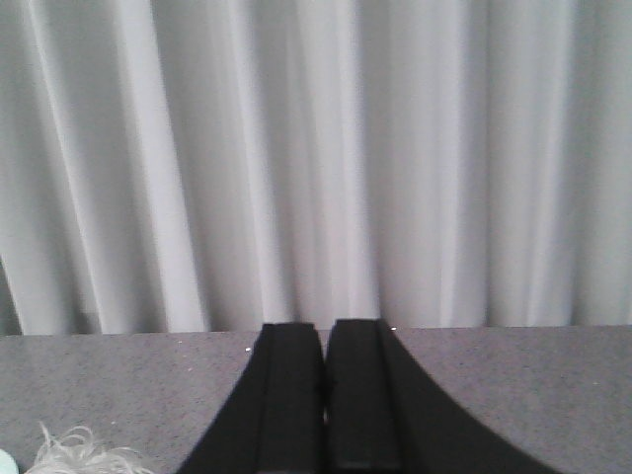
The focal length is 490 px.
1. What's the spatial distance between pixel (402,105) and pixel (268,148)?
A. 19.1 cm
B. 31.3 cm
A
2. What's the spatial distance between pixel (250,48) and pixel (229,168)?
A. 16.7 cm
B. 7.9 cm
A
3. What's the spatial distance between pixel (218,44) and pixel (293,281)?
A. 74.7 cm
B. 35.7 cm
B
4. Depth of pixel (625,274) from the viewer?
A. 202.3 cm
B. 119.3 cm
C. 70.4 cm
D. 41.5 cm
C
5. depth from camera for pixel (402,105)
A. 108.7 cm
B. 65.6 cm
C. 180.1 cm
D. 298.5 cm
B
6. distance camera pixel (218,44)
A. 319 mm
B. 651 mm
B
